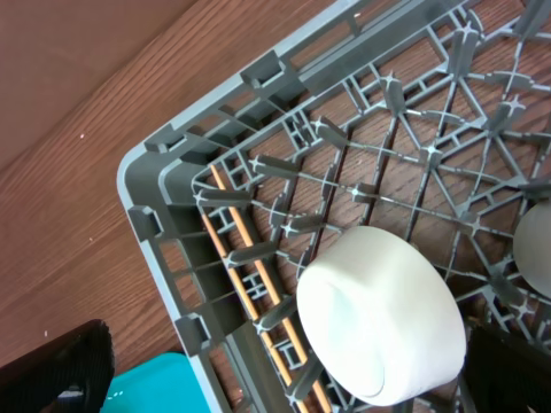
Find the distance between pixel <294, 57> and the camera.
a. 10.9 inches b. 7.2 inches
a
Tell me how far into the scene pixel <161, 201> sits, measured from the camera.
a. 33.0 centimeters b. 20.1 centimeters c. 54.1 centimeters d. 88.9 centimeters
a
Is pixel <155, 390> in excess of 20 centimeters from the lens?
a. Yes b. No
a
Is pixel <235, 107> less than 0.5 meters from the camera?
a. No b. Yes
b
